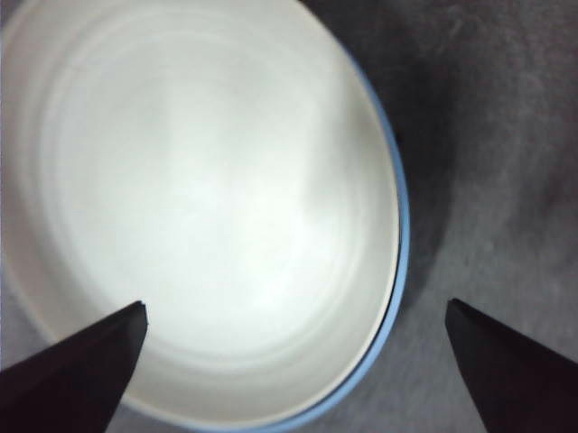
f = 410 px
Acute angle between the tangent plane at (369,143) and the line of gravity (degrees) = 72
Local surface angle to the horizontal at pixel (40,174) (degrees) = 32
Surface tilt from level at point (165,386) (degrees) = 67
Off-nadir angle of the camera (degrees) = 27
